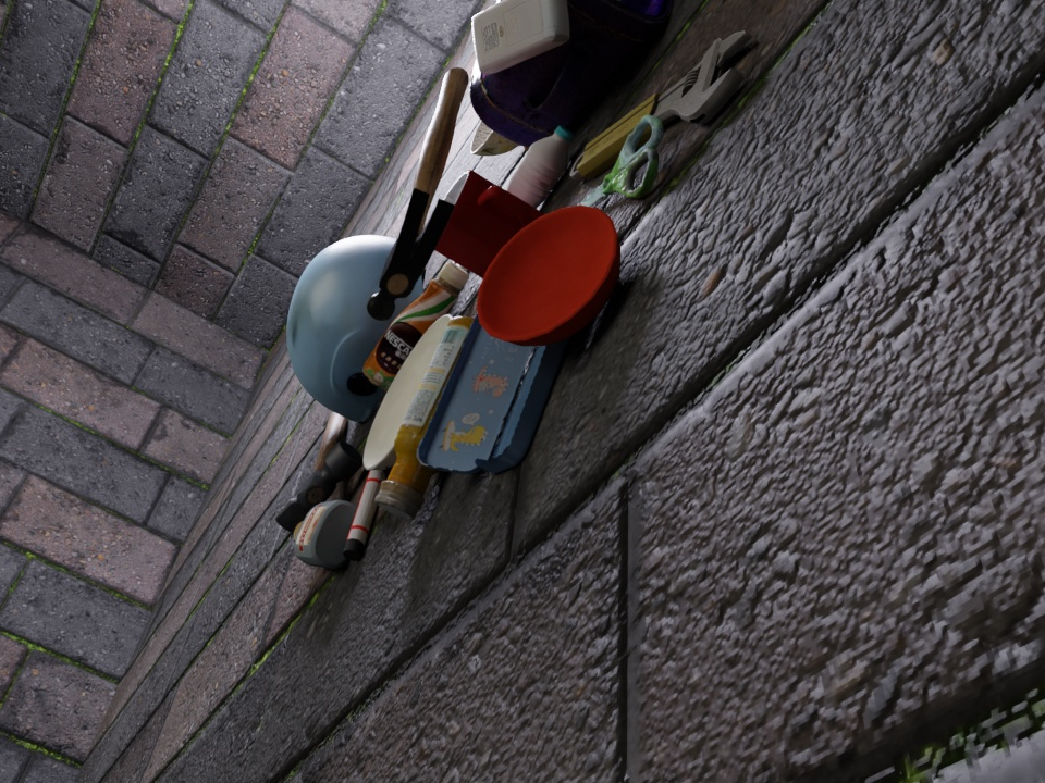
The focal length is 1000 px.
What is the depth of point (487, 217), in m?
0.93
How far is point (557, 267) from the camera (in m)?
0.73
